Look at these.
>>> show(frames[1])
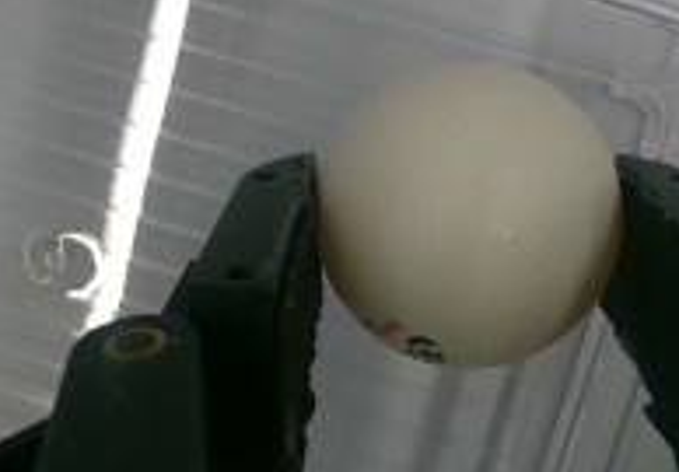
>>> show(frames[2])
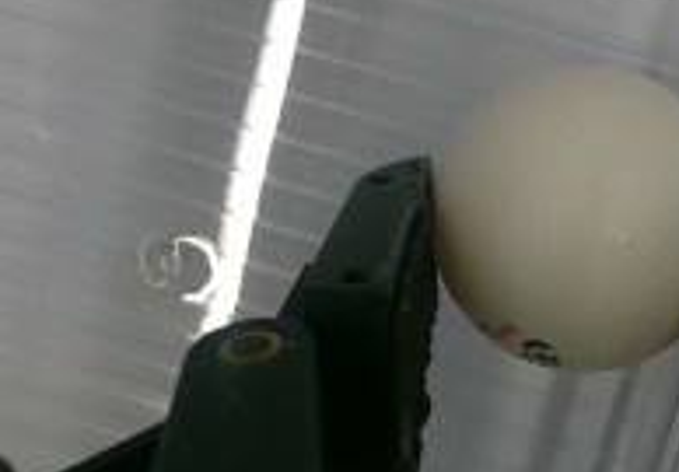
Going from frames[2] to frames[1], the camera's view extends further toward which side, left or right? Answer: right
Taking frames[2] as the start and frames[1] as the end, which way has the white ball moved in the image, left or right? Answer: left
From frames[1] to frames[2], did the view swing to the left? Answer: yes
